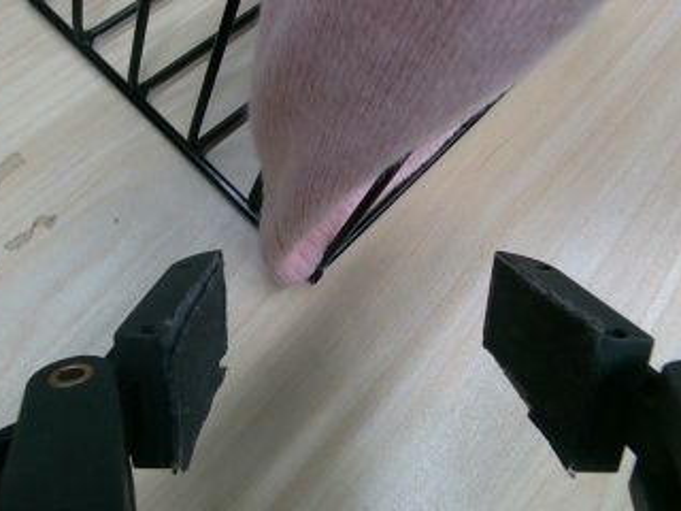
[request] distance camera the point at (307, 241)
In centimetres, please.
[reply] 13.2 centimetres
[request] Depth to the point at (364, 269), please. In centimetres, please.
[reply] 16.6 centimetres
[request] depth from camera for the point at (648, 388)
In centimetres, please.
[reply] 7.1 centimetres
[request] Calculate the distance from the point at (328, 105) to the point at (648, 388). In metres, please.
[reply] 0.068 metres
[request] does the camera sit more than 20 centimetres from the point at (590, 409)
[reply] nope
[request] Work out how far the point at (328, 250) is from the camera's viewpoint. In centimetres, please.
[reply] 15.6 centimetres
